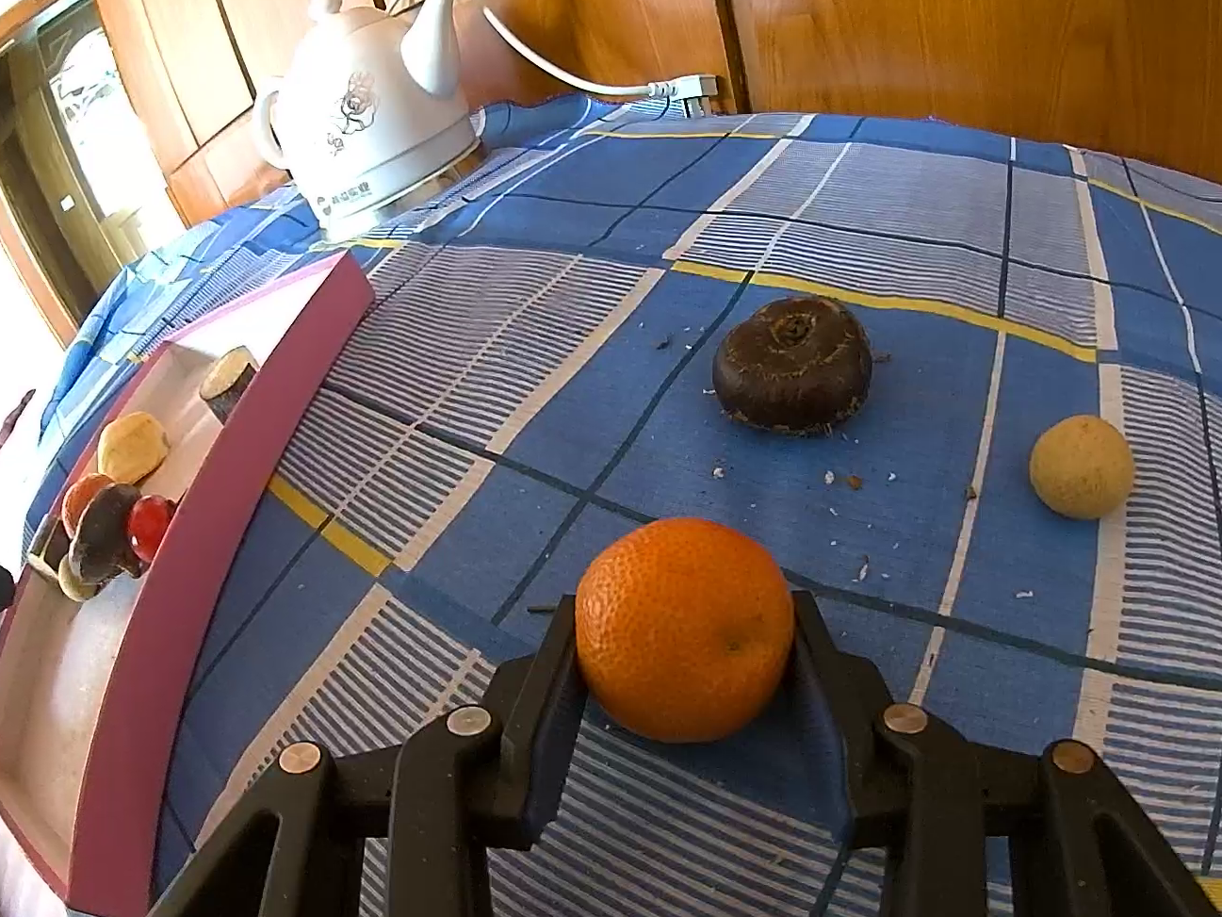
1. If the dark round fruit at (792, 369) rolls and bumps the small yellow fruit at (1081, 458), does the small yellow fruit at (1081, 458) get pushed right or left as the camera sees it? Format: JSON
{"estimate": "right"}
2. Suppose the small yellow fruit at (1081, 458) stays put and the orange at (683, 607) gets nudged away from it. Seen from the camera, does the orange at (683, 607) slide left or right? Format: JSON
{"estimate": "left"}
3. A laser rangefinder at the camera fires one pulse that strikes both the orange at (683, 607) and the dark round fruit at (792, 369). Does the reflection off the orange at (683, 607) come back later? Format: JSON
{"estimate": "no"}
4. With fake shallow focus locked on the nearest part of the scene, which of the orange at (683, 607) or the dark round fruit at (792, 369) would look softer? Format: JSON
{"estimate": "the dark round fruit"}
